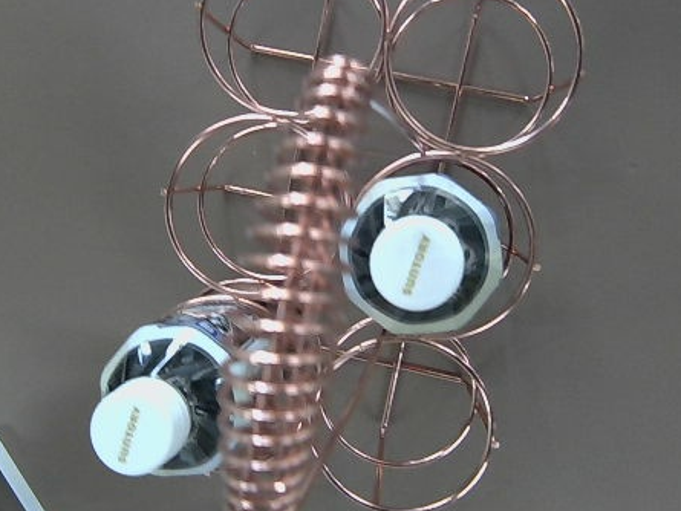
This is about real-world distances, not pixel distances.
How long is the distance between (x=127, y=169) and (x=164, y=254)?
5.9 cm

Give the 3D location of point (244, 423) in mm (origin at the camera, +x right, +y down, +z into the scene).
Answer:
(-35, 61, 258)

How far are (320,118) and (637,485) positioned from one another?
1.088 ft

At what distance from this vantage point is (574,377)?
0.440 m

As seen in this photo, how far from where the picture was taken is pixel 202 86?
0.436 m

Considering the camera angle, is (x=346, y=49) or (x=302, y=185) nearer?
(x=302, y=185)

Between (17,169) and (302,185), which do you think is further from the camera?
(17,169)

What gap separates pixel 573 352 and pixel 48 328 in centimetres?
33.2

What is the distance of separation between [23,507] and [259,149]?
28.4 centimetres

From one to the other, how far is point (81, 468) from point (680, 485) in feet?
1.238

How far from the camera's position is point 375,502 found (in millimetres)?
456

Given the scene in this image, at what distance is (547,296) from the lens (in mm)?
436

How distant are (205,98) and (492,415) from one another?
264mm

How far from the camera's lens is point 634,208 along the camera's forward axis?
0.427 metres

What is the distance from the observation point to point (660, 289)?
43.1cm

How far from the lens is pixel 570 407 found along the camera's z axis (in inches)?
17.41

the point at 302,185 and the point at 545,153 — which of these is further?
the point at 545,153

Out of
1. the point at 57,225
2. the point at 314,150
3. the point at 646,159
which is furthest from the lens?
the point at 57,225

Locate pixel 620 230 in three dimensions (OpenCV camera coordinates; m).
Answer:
(0.166, -0.015, 0.429)

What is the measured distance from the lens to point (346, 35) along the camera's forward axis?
42.7 cm

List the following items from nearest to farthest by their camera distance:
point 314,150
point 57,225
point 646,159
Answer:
point 314,150, point 646,159, point 57,225

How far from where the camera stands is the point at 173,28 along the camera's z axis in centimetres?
43.3

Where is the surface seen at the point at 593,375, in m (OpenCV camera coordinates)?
(0.152, 0.072, 0.439)
